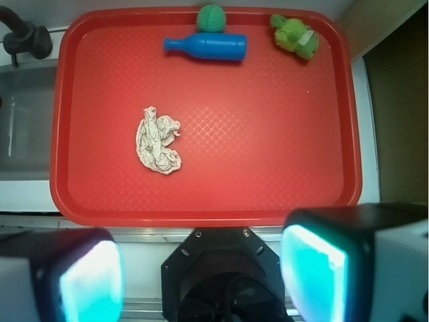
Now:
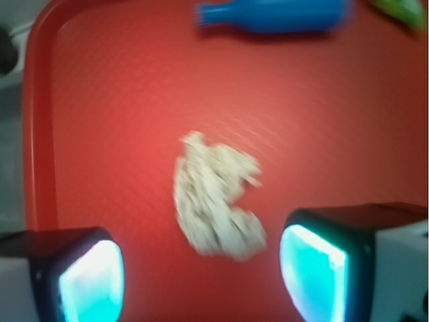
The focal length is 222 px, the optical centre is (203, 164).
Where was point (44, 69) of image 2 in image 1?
[70, 60]
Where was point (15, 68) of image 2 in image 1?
[49, 55]
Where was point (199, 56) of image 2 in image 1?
[162, 66]
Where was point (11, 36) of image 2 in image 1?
[48, 35]
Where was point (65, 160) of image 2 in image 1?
[77, 115]
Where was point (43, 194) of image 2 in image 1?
[62, 132]
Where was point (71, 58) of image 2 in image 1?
[87, 56]
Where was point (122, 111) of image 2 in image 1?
[114, 91]
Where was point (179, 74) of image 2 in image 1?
[149, 75]
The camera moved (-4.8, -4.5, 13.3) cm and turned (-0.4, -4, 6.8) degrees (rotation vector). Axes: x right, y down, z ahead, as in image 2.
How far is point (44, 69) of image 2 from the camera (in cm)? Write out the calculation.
In image 1: (70, 60)
Lens distortion: too large to triangulate
Depth by eye ≈ 17.1 cm
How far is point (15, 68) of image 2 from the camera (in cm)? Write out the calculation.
In image 1: (49, 55)
Lens distortion: too large to triangulate
Depth by eye ≈ 18.4 cm
